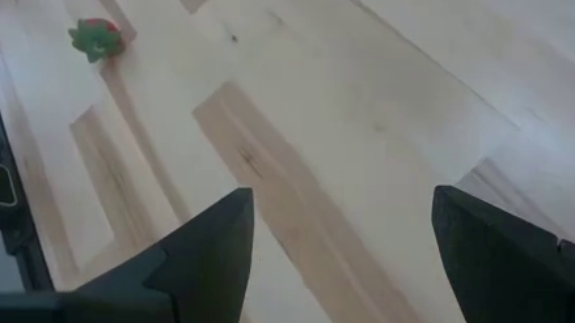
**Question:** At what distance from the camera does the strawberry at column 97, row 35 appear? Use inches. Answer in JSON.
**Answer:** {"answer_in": 12.8}

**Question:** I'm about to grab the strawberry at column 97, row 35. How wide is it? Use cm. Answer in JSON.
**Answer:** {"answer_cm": 3.6}

